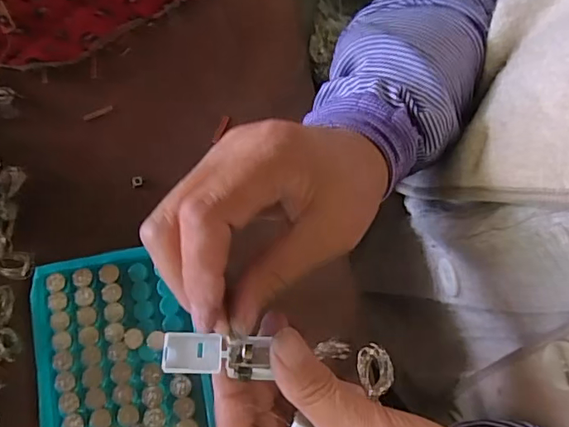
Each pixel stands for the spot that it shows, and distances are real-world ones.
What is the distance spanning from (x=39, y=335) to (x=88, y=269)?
4.6 centimetres

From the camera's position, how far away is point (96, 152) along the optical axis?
34.9cm

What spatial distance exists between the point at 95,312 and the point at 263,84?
205 mm

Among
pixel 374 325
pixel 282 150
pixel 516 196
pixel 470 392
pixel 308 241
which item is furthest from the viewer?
pixel 374 325

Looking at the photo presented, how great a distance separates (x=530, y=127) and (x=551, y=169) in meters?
0.023

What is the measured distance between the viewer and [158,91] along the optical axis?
36.9 cm

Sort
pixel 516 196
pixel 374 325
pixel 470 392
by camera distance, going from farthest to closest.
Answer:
1. pixel 374 325
2. pixel 470 392
3. pixel 516 196

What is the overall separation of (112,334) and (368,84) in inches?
7.69

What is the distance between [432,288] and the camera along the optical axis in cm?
35.4

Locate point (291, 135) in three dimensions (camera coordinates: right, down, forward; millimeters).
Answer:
(2, -31, 204)

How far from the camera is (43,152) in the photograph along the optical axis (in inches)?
13.57

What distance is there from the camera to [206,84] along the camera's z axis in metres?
0.376

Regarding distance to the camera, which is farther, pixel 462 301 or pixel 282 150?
pixel 462 301

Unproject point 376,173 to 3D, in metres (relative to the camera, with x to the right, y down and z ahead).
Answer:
(0.044, -0.019, 0.252)

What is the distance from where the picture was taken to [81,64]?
1.204 feet

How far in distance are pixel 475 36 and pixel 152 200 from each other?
0.222 meters

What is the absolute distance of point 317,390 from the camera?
0.216 meters

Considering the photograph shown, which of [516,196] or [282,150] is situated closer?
[282,150]

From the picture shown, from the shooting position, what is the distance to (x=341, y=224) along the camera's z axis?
23.1 centimetres

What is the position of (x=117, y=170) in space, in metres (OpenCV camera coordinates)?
(-0.120, -0.030, 0.347)

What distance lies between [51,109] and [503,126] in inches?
11.67

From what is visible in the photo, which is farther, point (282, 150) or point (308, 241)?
point (308, 241)

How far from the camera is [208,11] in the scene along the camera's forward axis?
39.5 centimetres
